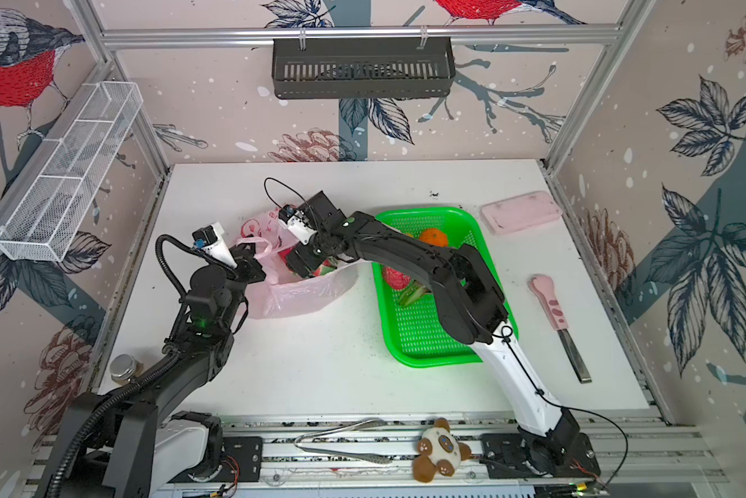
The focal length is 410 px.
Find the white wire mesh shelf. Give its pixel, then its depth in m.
(51, 216), 0.727 m
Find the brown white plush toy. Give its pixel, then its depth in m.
(439, 452), 0.725 m
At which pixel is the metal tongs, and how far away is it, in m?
(306, 442), 0.774 m
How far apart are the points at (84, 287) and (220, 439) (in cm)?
48.3
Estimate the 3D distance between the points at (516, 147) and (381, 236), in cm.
75.2
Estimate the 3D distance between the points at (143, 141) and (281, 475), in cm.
93.4
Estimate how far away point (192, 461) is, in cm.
61.4
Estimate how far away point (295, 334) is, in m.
0.901
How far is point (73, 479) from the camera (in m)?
0.413
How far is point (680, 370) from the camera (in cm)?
81.1
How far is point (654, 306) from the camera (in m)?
0.875
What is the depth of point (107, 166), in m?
0.815
